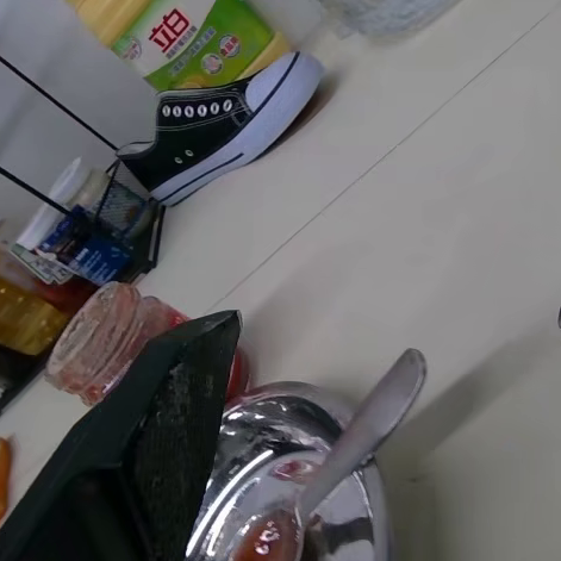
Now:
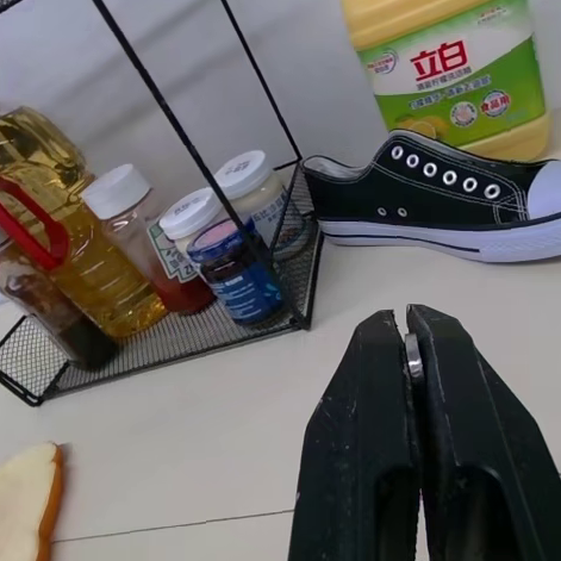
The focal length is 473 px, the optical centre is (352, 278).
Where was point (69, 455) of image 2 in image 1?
[13, 439]
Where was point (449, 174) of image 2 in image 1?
[201, 108]
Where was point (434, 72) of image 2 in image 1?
[170, 40]
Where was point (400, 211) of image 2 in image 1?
[188, 152]
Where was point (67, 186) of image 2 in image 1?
out of view
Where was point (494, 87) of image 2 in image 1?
[221, 34]
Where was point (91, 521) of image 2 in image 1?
[30, 461]
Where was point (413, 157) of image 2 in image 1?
[176, 108]
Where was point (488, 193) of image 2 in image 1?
[226, 107]
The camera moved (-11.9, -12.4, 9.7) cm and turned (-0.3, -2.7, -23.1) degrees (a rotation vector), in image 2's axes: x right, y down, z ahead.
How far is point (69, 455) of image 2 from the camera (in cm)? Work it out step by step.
In image 1: (13, 439)
Lens distortion: small
Corrected for the turn = (13, 439) rotated by (0.3, 2.7, 23.1) degrees = (12, 295)
Disparity in y = 295 - 455 = -160 px
Pixels from centre = 295 - 278 = 17 px
Depth = (focal length * move down - pixels from centre * move ahead) / disparity = (473 * (-12.4) - 17 * 9.7) / (-160) = (-5865.2 - 164.9) / (-160) = -6030.1 / (-160) = 37.7 cm
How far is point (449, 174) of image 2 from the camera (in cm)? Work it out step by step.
In image 1: (201, 108)
Lens distortion: small
Corrected for the turn = (201, 108) rotated by (0.3, 2.7, 23.1) degrees = (302, 66)
Disparity in x = 302 - 449 = -147 px
Pixels from centre = 302 - 352 = -50 px
Depth = (focal length * move right - pixels from centre * move ahead) / disparity = (473 * (-11.9) - (-50) * 9.7) / (-147) = (-5628.7 - (-485)) / (-147) = -5143.7 / (-147) = 35.0 cm
